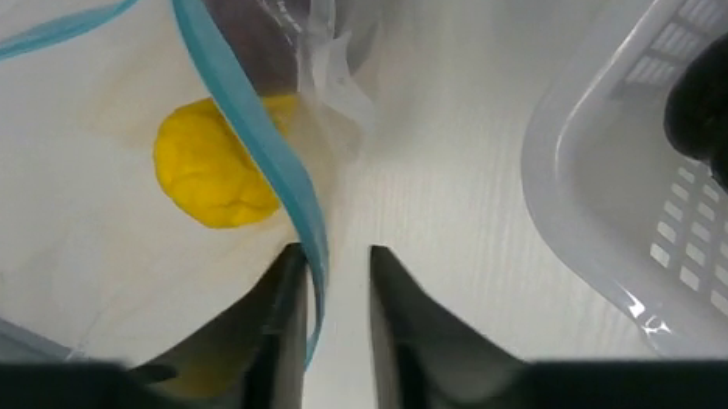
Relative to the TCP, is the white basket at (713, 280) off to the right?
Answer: yes
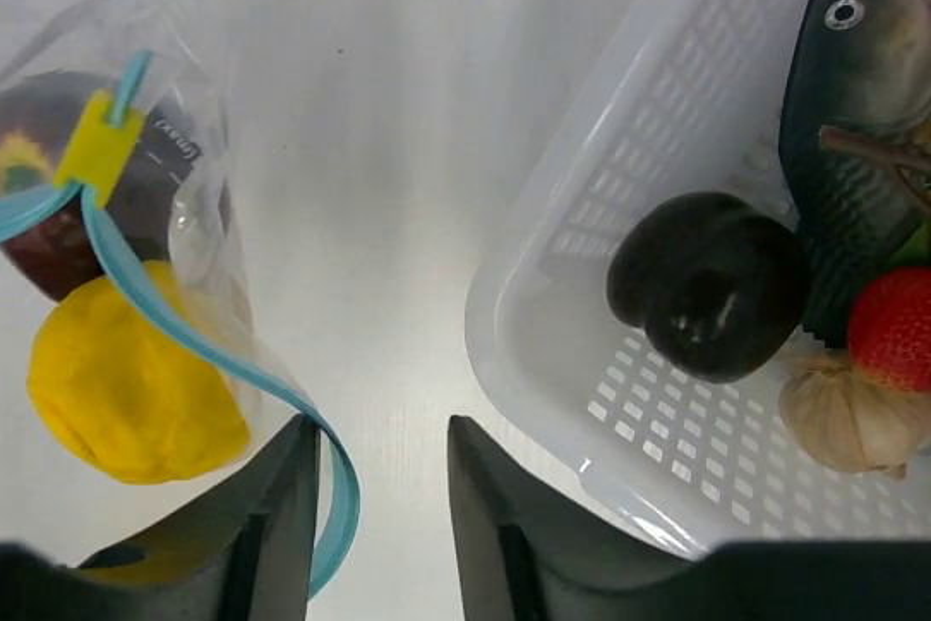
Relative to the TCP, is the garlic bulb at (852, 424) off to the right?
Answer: yes
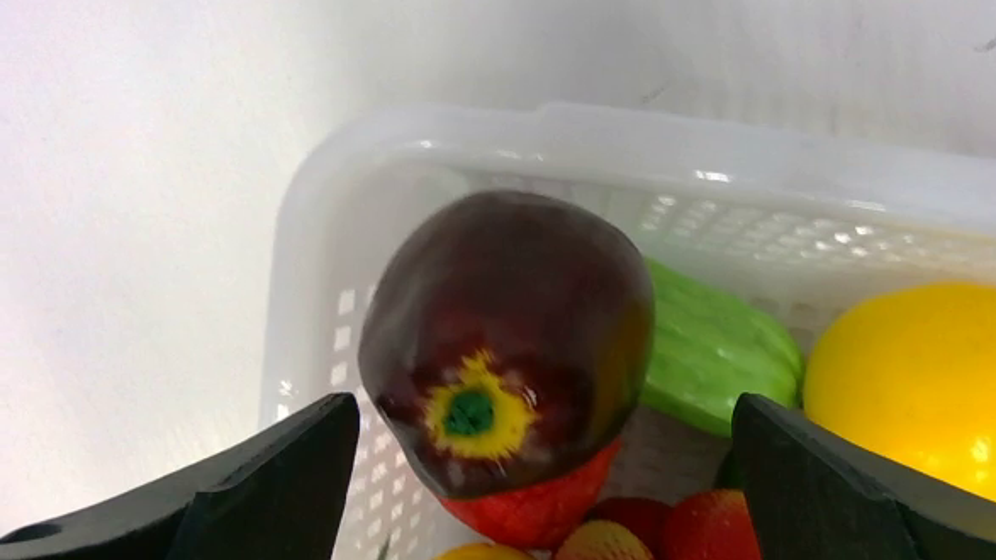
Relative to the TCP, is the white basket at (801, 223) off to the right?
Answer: yes
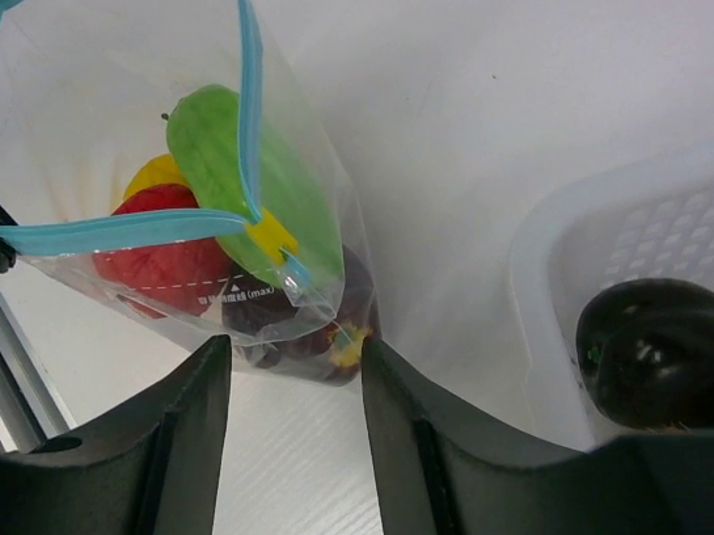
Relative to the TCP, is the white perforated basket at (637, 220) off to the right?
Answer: yes
